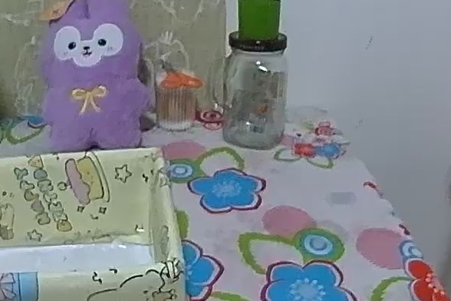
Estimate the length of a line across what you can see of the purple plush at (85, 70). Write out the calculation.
True size ≈ 12.6 cm
Edge pixels: (42, 73), (137, 67)
Size in pixels = sqrt((137 - 42)^2 + (73 - 67)^2) = 95 px
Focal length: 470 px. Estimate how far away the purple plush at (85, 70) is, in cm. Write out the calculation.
Distance from the camera = focal length * true size / size in pixels = 470 * 12.6 / 95 = 62.3 cm
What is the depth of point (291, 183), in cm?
52.7
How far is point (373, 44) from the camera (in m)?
0.679
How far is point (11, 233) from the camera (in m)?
0.399
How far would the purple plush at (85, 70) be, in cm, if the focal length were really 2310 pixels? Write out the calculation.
Distance from the camera = focal length * true size / size in pixels = 2310 * 12.6 / 95 = 306.4 cm
